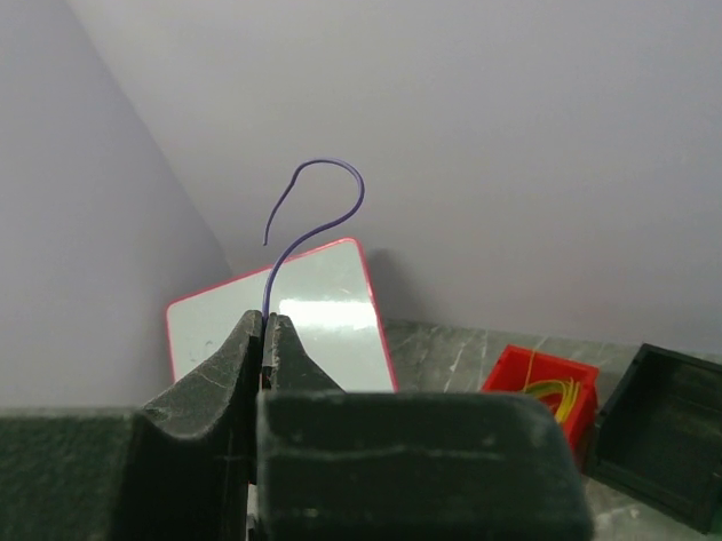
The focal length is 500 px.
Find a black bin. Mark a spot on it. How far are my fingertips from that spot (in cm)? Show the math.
Where the fingertips would meet: pixel (268, 326), depth ≈ 14.9 cm
Black bin: pixel (677, 418), depth ≈ 61.7 cm
Ahead = object depth − fingertip depth = 61.7 − 14.9 = 46.8 cm
Right of the fingertips ≈ 49.6 cm
Down from the fingertips ≈ 17.5 cm
Distance = √(ahead² + right² + down²) = √(46.8² + 49.6² + 17.5²) = 70.4 cm
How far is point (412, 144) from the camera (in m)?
0.70
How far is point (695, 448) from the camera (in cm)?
58.4
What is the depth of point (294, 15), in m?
0.66
